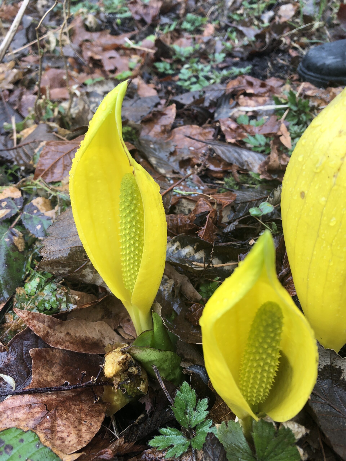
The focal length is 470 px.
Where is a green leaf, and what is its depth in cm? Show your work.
Location: (159, 361)
Endpoints: (126, 347), (182, 374)
Span in pixels = sqrt((182 - 126)^2 + (374 - 347)^2) = 62 px
Real span: about 4.3 cm
Depth = focal length * real span / span in pixels = 470 * 4.3 / 62 = 32.6 cm
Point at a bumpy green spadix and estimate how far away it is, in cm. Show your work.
Location: (131, 229)
Endpoints: (130, 173), (131, 291)
Span in pixels = sqrt((131 - 130)^2 + (291 - 173)^2) = 118 px
Real span: about 7.8 cm
Depth = focal length * real span / span in pixels = 470 * 7.8 / 118 = 31.1 cm
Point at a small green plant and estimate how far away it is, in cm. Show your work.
Location: (188, 422)
Endpoints: (170, 457), (193, 389)
Span in pixels = sqrt((193 - 170)^2 + (457 - 389)^2) = 72 px
Real span: about 4.6 cm
Depth = focal length * real span / span in pixels = 470 * 4.6 / 72 = 30.0 cm
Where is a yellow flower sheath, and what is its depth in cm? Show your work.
Location: (119, 212)
Endpoints: (103, 100), (143, 330)
Span in pixels = sqrt((143 - 103)^2 + (330 - 100)^2) = 233 px
Real span: about 15.6 cm
Depth = focal length * real span / span in pixels = 470 * 15.6 / 233 = 31.5 cm
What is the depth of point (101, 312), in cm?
41.1
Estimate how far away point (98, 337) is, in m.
0.378
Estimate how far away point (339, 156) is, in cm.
25.2
